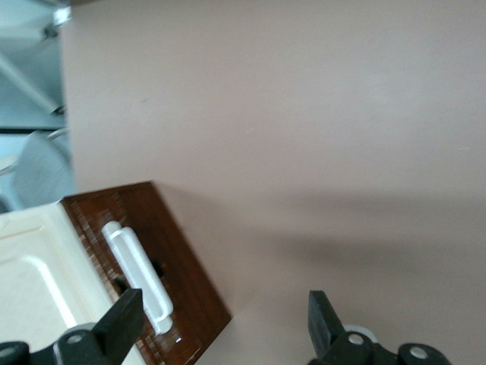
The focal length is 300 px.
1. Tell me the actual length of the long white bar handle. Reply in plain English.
The span of the long white bar handle along its longest direction is 205 millimetres.
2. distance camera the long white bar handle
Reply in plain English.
Measured from the camera, the long white bar handle is 482 millimetres away.
